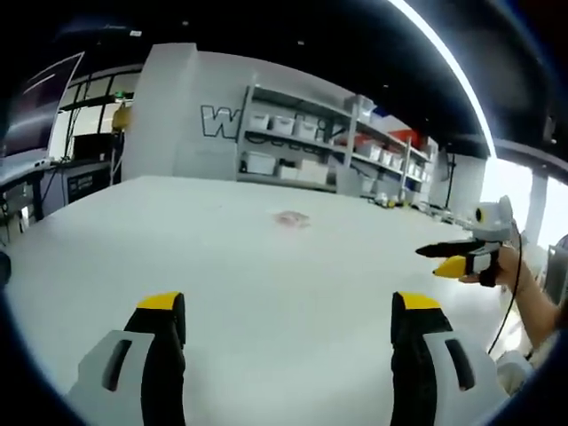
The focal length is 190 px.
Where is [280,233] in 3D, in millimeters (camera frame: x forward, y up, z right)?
(408, -42, -15)

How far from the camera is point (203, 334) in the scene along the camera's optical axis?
0.131m

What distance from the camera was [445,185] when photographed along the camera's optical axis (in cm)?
367.5

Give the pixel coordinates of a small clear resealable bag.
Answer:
[291, 218]

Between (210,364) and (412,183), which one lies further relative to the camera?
(412,183)

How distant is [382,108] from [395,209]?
331.1cm

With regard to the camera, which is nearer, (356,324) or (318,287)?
(356,324)

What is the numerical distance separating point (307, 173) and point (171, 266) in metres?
2.485

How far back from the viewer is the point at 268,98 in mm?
2296

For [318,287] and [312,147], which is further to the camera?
[312,147]

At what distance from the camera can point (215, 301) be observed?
179 millimetres

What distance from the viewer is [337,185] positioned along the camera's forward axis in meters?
1.845

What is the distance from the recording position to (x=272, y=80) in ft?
7.911

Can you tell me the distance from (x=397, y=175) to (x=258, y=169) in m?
2.863

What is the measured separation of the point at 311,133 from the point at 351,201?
1648 millimetres

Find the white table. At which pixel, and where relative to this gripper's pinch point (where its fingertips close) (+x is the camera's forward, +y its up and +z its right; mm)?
(266, 266), offset (147, -27, -29)

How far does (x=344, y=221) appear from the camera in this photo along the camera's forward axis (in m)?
0.617

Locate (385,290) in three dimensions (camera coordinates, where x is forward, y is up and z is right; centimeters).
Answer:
(24.3, -11.6, 15.0)

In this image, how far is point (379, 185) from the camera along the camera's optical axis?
304.7 cm
